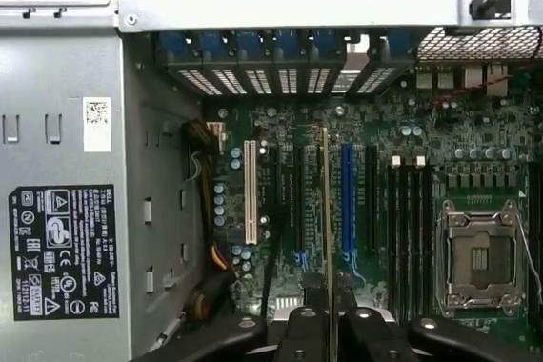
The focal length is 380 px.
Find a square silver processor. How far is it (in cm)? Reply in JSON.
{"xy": [479, 244], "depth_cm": 32.6}
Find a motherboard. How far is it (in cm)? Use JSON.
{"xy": [452, 184], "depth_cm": 32.0}
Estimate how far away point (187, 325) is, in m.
0.25
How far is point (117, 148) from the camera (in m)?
0.18
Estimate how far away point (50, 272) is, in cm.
17.8
